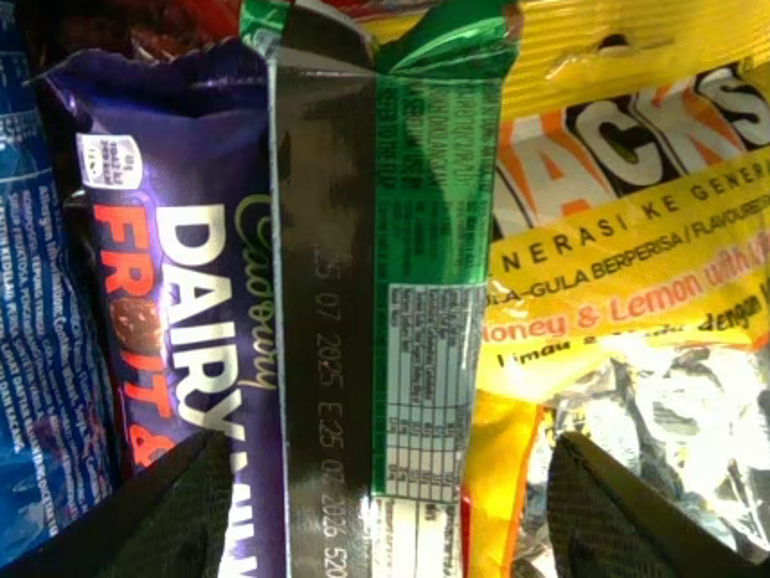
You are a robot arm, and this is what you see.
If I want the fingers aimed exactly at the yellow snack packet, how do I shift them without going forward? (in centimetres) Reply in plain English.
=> Shift 4.9 cm to the right and 0.4 cm up.
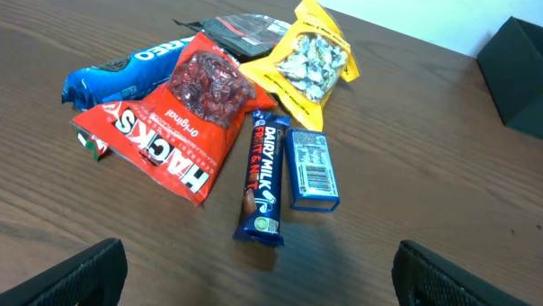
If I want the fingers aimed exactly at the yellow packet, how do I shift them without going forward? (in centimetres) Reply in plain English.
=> Shift 4.3 cm to the right and 1.0 cm up.
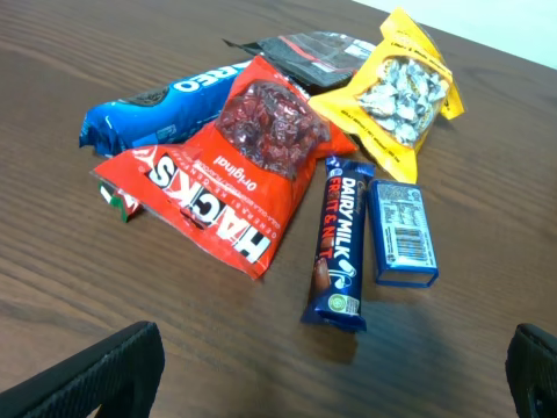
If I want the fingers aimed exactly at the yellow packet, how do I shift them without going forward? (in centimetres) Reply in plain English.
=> Shift 4.3 cm to the right and 1.0 cm up.
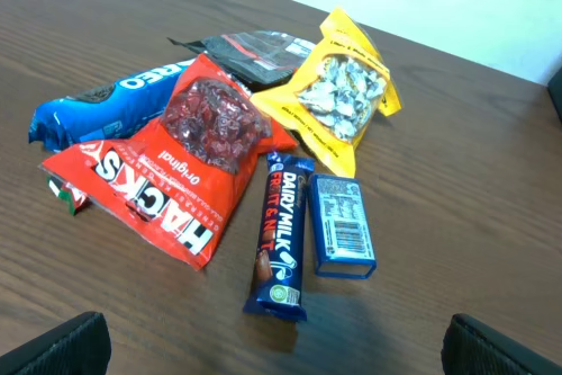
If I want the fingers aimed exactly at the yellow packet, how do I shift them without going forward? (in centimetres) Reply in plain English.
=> Shift 4.3 cm to the right and 1.0 cm up.
